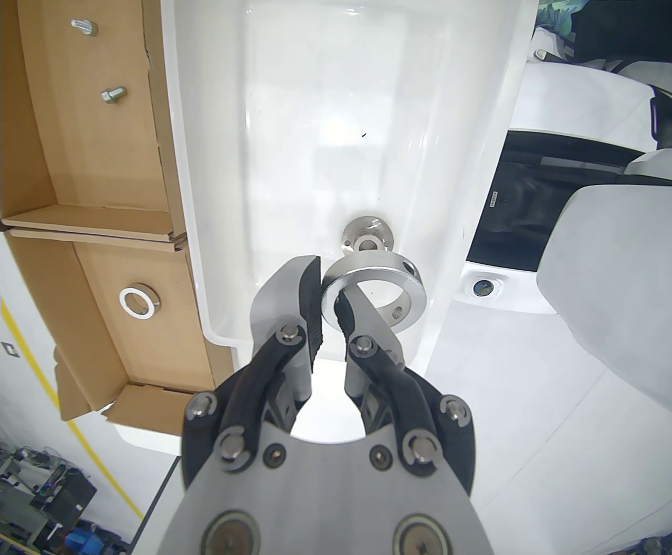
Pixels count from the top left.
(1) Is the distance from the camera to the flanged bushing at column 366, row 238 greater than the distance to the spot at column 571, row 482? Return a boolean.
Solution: False
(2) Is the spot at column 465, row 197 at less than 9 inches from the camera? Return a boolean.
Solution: True
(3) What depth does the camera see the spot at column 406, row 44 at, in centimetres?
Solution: The spot at column 406, row 44 sits about 19.8 centimetres away.
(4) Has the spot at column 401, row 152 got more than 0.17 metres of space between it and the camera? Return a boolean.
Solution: True
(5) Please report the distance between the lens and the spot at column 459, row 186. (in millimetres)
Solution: It's roughly 246 millimetres from the lens.
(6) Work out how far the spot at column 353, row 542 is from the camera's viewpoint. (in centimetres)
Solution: The spot at column 353, row 542 sits about 4.5 centimetres away.
